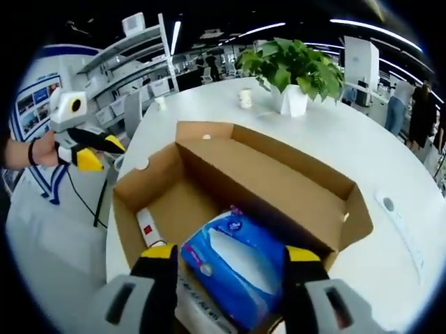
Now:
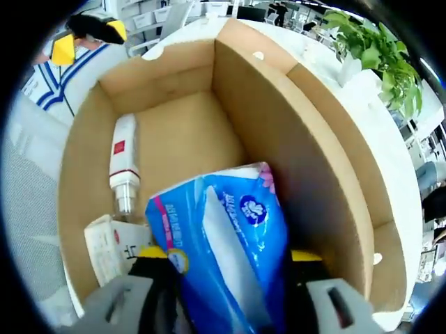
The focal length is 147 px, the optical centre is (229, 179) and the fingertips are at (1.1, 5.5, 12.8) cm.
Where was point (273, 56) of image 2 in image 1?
[216, 130]
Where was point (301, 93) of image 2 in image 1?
[245, 147]
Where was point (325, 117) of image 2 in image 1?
[270, 155]
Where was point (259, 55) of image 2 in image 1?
[207, 136]
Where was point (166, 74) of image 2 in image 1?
[155, 174]
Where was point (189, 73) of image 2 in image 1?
[169, 168]
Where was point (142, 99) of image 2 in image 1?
[146, 195]
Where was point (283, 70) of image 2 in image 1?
[227, 135]
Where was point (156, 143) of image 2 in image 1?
[169, 221]
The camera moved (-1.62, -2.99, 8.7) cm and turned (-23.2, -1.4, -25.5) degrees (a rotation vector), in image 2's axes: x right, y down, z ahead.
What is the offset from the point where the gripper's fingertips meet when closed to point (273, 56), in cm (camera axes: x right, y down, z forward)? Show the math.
Match in image 1: (216, 130)
Lens distortion: too large to triangulate
Depth ≈ 16.1 cm
Right of the camera ≈ 6.8 cm
Down from the camera ≈ -19.0 cm
Offset = (right, down, depth) - fingertips = (6.8, -19.0, 16.1) - (1.1, 5.5, 12.8) = (5.7, -24.5, 3.3) cm
Between the fingers? no
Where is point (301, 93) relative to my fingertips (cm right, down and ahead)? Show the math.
Match in image 1: (245, 147)
Lens distortion: too large to triangulate
Depth ≈ 17.4 cm
Right of the camera ≈ 10.8 cm
Down from the camera ≈ -12.8 cm
Offset = (right, down, depth) - fingertips = (10.8, -12.8, 17.4) - (1.1, 5.5, 12.8) = (9.7, -18.3, 4.6) cm
Between the fingers? no
